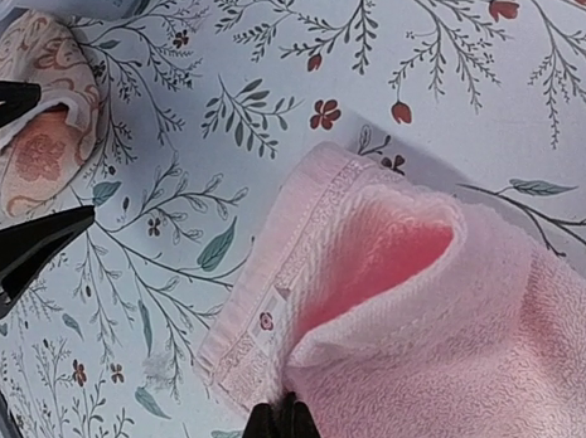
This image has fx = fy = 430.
Prompt: Tell me if the spot at (235, 303) is farther away than the spot at (32, 42).
Options: No | Yes
Response: No

Prompt: Is the spot at (354, 185) more distant from the camera than 0.09 m?
Options: No | Yes
Response: Yes

Prompt: From the camera's point of view, is the spot at (235, 314) or the spot at (117, 307) farther away?
Options: the spot at (117, 307) | the spot at (235, 314)
Response: the spot at (117, 307)

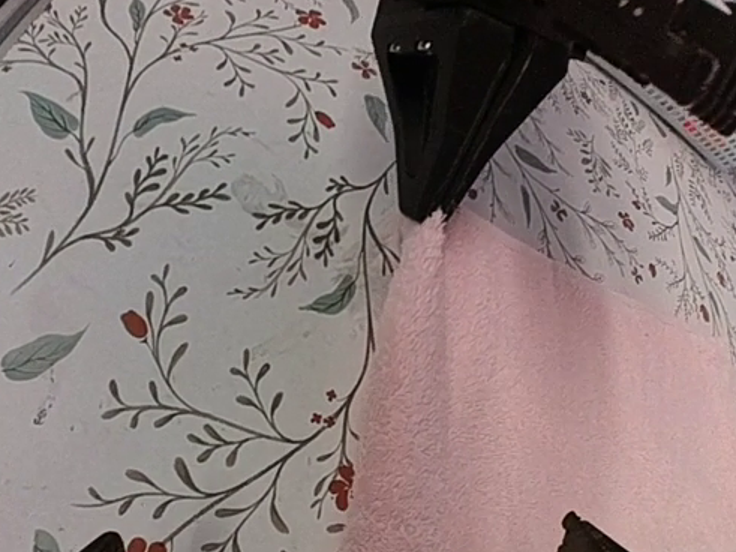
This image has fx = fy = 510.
Prompt: Tell me if the spot at (98, 408) is farther away than the spot at (288, 429).
Options: No | Yes
Response: No

Prompt: Is the spot at (162, 197) more distant from the camera than 0.29 m?
Options: Yes | No
Response: No

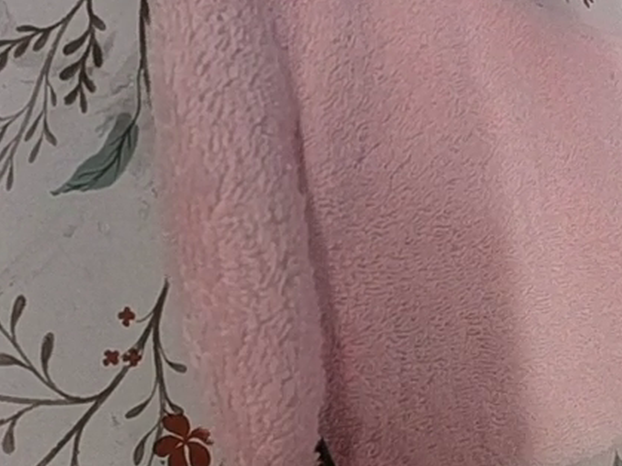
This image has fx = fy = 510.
Prompt: Is the spot at (119, 207) more distant from the camera than 0.06 m?
Options: Yes | No
Response: Yes

